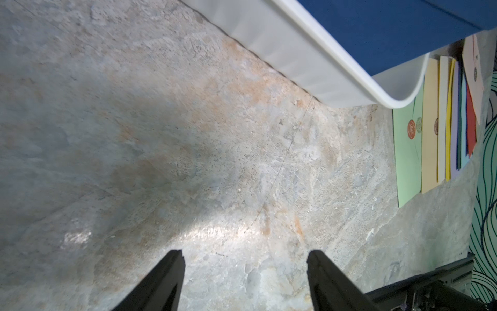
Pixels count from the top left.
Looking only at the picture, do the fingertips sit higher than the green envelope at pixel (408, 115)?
No
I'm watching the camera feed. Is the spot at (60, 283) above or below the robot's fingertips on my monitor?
Below
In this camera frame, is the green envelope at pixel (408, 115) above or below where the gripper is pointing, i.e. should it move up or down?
Up
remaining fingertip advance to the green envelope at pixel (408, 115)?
21.0 cm
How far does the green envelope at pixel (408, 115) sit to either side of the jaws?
Right 25.7 cm
